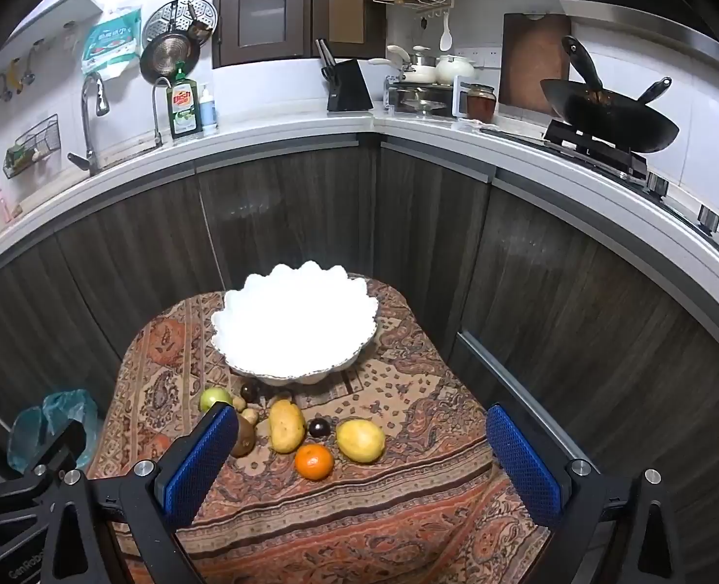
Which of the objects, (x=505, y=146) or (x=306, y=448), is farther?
(x=505, y=146)

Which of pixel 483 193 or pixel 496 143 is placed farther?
pixel 483 193

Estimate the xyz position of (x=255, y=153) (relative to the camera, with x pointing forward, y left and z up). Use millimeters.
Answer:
(599, 231, 314)

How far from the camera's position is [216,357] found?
0.49 m

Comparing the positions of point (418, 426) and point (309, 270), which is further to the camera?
point (309, 270)

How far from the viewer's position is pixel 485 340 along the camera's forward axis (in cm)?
55.9

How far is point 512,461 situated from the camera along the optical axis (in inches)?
3.16

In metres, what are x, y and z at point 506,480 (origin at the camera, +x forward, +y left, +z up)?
(0.296, -0.188, -0.237)

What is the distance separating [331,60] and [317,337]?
1033 mm

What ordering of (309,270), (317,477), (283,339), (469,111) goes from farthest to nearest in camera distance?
(469,111)
(309,270)
(283,339)
(317,477)

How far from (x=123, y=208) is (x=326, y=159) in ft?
1.64

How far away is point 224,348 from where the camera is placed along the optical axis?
443 millimetres

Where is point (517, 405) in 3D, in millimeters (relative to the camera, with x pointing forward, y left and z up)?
(500, -310, -216)

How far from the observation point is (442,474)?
1.064 ft

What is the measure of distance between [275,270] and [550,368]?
0.54 m

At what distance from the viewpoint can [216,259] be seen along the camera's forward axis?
69.2 centimetres

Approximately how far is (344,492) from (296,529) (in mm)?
77

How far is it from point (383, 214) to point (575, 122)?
537 mm

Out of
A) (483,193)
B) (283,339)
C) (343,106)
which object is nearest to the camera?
(483,193)

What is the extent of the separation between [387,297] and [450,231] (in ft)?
0.61

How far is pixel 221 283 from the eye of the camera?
73.2 cm

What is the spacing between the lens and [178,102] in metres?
0.73

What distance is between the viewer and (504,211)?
17.00 inches
